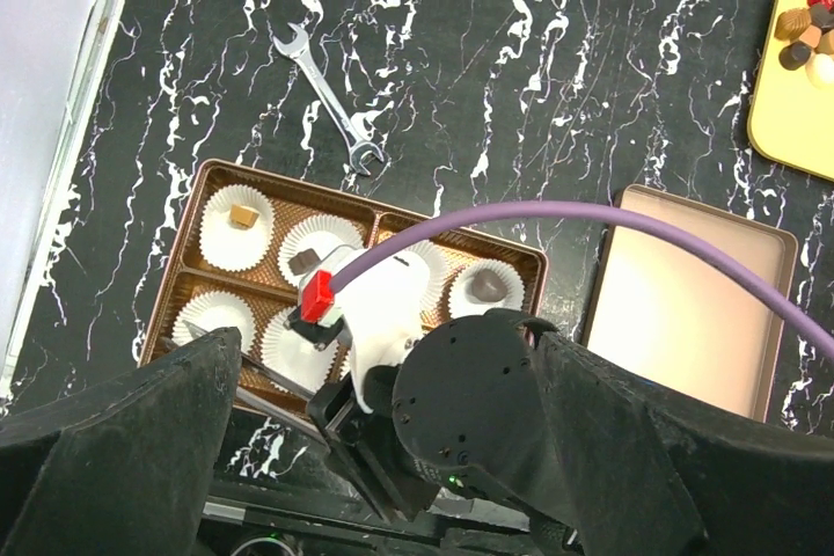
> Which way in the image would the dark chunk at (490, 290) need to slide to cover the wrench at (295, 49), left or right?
left
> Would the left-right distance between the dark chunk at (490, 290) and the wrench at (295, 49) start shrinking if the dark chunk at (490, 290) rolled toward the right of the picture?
no
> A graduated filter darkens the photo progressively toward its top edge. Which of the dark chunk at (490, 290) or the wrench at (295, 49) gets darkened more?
the wrench
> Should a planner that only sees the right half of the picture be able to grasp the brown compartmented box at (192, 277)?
no
